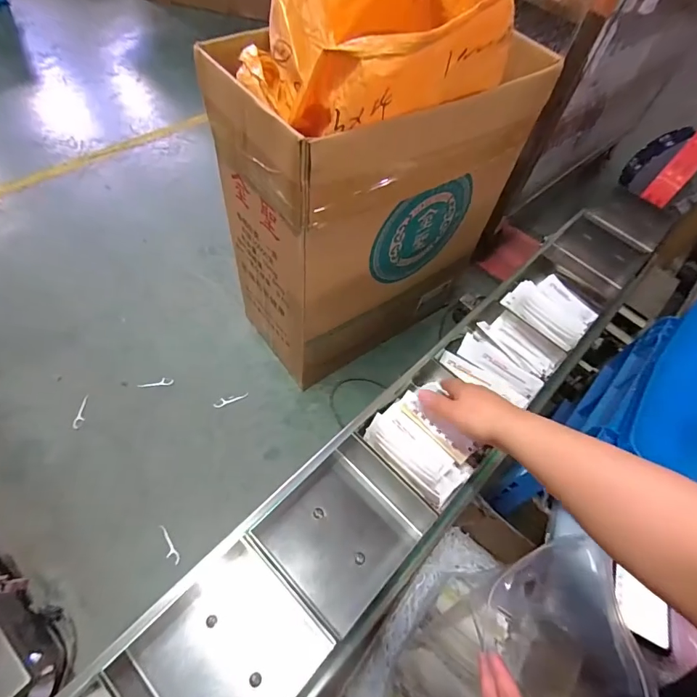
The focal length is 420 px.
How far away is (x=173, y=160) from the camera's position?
1393 mm

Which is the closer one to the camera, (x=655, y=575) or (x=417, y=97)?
(x=655, y=575)

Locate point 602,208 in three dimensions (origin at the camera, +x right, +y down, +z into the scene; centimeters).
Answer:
(60.3, -33.4, 99.7)

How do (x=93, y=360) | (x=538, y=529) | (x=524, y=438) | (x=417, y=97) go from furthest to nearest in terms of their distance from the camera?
(x=93, y=360), (x=538, y=529), (x=417, y=97), (x=524, y=438)

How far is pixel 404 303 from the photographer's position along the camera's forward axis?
93.9 cm

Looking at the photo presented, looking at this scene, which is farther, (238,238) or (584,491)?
(238,238)

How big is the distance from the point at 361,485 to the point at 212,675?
9.69 inches

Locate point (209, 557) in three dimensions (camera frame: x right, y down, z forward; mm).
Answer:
(-160, 240, 482)

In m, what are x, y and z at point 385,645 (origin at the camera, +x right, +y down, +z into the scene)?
(0.058, 0.464, 0.655)

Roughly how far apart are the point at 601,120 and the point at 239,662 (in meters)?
1.58

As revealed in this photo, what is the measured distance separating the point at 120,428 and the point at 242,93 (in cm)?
66.6

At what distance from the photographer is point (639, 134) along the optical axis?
1646mm

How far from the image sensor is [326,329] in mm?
795

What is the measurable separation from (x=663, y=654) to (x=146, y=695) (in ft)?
1.99

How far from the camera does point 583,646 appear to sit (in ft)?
1.79

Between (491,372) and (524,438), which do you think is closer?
(524,438)

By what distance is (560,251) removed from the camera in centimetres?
84.5

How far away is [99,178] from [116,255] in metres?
0.37

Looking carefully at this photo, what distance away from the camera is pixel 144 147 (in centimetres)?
142.4

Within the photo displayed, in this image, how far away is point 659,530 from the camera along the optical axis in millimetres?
282

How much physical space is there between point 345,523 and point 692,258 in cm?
128.9

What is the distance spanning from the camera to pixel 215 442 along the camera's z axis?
0.86 metres

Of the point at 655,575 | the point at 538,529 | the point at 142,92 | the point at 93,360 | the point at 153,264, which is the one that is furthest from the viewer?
the point at 142,92
